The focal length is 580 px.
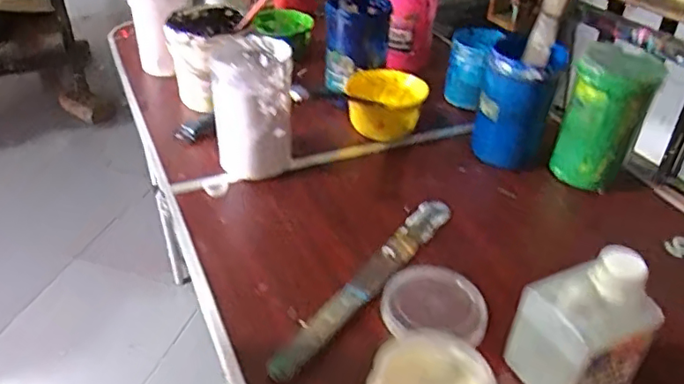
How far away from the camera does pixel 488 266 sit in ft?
2.148

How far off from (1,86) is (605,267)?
7.561 feet

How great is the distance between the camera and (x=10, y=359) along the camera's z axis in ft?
4.406

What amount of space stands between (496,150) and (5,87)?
204.3cm

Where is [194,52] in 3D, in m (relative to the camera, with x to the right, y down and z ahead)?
(-0.200, -0.188, 0.785)

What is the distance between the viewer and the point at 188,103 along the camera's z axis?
0.867m

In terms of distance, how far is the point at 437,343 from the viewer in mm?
416

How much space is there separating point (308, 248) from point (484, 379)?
0.280m

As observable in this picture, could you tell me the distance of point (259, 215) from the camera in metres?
0.670

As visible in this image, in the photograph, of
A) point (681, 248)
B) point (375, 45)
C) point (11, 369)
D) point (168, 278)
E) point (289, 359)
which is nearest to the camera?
point (289, 359)

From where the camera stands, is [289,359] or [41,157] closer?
[289,359]

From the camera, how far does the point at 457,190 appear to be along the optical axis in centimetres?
72.9

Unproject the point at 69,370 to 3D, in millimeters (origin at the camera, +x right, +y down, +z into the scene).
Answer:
(-622, 406, 1320)

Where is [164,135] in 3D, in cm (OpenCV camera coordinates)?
(-29.4, -9.3, 95.8)

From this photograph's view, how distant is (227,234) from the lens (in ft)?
2.127

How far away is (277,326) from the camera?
1.777ft

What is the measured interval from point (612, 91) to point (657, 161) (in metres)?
1.258

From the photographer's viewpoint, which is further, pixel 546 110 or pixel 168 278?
pixel 168 278

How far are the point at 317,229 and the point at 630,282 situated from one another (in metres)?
0.330

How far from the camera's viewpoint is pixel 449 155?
2.591 ft

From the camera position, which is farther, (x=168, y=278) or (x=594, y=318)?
(x=168, y=278)

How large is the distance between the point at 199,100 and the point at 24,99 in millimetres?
1643

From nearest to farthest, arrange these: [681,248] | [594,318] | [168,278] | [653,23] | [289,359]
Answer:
[594,318] → [289,359] → [681,248] → [653,23] → [168,278]
